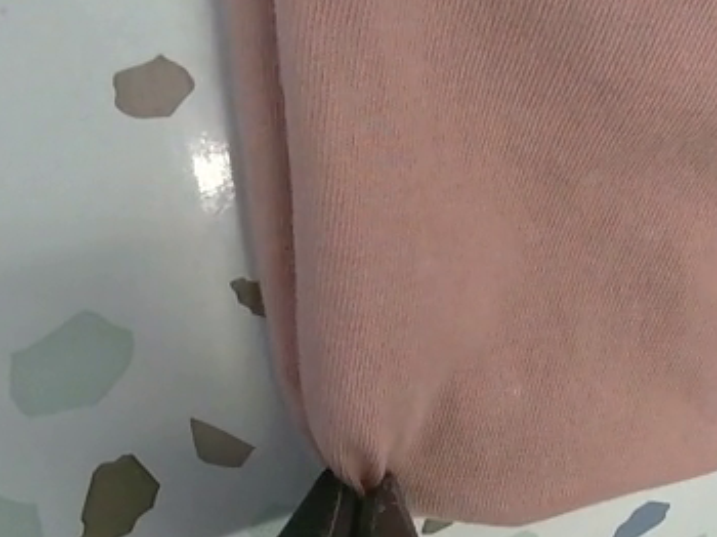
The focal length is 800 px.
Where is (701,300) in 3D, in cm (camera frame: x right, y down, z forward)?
(7.1, 0.6, 16.1)

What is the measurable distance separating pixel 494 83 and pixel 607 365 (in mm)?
64

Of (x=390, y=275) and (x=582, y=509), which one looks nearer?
(x=390, y=275)

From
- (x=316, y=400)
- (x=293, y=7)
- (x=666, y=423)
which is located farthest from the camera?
(x=666, y=423)

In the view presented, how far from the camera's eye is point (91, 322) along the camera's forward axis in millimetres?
119

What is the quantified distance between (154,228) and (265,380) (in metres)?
0.033

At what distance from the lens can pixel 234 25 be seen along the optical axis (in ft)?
0.363

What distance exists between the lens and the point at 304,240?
0.124 meters

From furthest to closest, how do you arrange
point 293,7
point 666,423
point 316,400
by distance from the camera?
1. point 666,423
2. point 316,400
3. point 293,7

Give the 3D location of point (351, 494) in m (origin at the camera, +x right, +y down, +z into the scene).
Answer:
(-0.001, 0.037, 0.127)

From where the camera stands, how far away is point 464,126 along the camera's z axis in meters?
0.129

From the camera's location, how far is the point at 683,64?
13.4cm

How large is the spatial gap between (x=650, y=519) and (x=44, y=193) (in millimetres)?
160

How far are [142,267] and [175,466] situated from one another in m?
0.037

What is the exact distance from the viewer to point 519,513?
0.163 metres

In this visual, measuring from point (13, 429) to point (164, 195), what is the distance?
0.043 metres

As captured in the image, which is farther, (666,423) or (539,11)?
(666,423)

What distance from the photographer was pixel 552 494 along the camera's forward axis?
0.165 metres

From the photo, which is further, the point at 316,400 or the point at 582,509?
the point at 582,509

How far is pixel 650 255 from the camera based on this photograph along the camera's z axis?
152 millimetres

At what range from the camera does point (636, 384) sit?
163 mm

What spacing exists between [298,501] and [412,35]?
0.084 metres

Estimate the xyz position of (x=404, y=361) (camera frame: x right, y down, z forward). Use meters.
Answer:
(0.008, 0.016, 0.137)
